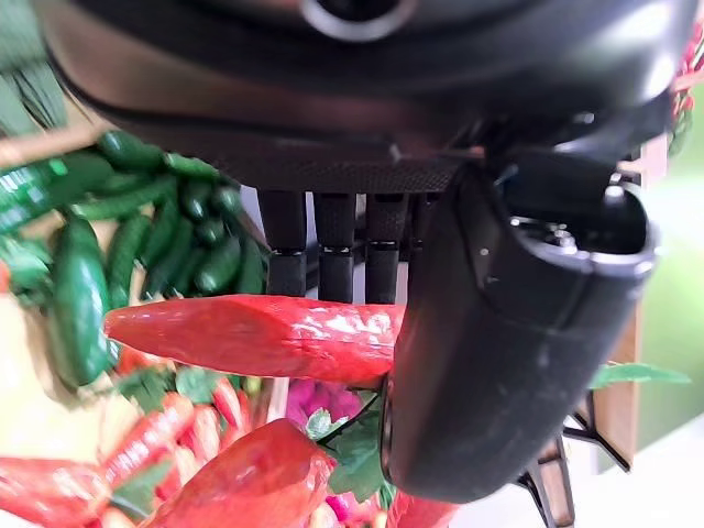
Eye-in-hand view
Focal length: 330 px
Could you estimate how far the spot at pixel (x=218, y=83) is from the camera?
4.6 centimetres, roughly.
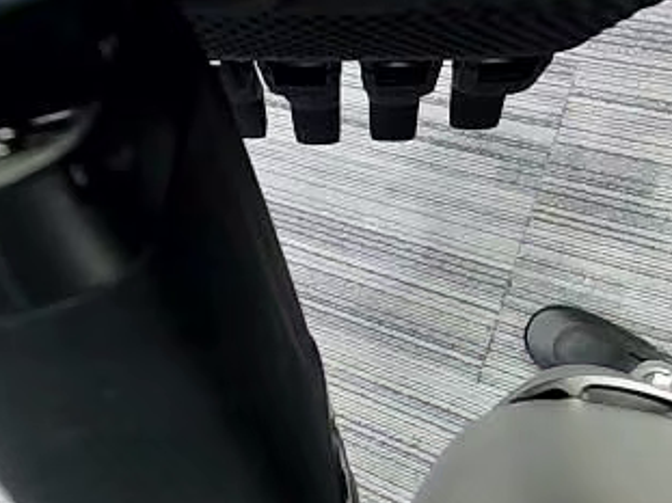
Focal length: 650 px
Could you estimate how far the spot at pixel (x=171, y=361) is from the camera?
6.4 centimetres, roughly.
